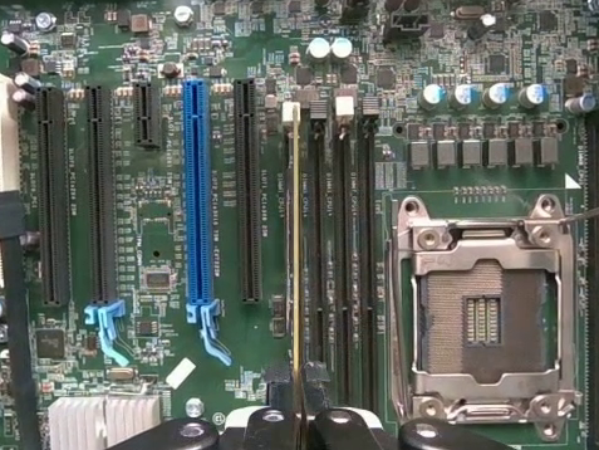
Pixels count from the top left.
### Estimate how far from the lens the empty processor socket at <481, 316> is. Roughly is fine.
210 mm

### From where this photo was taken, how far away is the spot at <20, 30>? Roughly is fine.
200 mm

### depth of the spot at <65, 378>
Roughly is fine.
207 mm

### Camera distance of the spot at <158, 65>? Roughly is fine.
202 mm

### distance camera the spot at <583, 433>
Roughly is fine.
215 mm

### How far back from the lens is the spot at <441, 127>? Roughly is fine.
206 mm

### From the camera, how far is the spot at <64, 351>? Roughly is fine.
207 mm

